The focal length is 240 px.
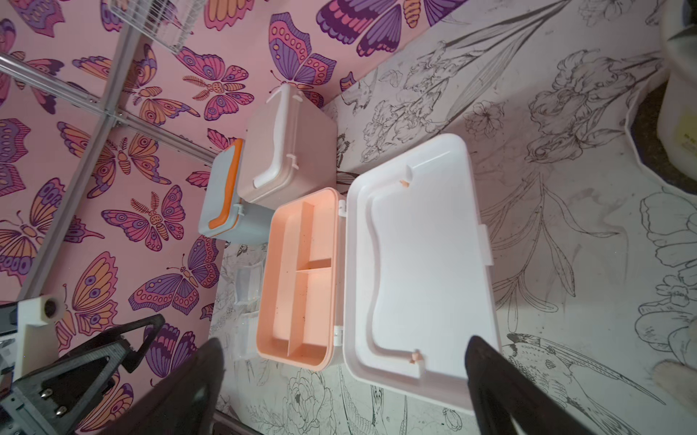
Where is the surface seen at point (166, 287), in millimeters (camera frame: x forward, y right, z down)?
(757, -541, 215)

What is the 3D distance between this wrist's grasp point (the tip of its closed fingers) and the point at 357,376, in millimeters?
176

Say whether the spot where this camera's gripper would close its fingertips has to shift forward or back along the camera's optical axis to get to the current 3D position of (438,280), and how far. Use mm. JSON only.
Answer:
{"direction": "forward", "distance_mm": 125}

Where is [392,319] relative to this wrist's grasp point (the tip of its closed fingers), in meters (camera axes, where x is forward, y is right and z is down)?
(0.152, 0.050, 0.050)

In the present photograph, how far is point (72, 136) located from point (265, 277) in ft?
2.376

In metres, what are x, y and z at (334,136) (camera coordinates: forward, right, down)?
(0.577, -0.017, -0.168)

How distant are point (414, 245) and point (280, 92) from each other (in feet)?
1.357

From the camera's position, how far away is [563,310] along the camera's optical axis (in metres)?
0.255

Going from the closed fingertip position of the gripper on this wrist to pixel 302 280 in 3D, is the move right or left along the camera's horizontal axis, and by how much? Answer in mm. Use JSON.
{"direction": "left", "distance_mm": 58}

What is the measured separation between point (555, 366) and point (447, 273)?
15.9cm

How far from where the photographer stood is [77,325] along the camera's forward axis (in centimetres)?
60.1

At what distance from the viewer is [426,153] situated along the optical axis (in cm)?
24.8

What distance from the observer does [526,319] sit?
0.272 metres

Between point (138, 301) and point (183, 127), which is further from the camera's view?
point (183, 127)

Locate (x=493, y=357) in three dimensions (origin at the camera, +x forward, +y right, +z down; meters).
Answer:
(0.081, 0.050, 0.044)

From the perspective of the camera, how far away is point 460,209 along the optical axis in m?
0.216

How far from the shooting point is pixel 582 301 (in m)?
0.247

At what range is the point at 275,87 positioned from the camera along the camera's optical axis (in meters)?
0.664

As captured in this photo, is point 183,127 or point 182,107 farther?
point 183,127

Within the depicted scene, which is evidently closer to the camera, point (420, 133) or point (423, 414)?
point (423, 414)

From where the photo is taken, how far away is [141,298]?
2.318 ft

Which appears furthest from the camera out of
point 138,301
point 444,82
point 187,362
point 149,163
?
point 149,163

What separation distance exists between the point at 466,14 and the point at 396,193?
386 mm

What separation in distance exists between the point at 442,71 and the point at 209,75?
0.571 metres

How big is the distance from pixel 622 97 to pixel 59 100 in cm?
115.4

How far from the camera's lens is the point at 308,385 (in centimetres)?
44.7

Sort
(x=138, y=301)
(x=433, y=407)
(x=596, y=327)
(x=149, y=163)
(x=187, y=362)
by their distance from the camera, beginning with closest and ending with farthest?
1. (x=187, y=362)
2. (x=596, y=327)
3. (x=433, y=407)
4. (x=138, y=301)
5. (x=149, y=163)
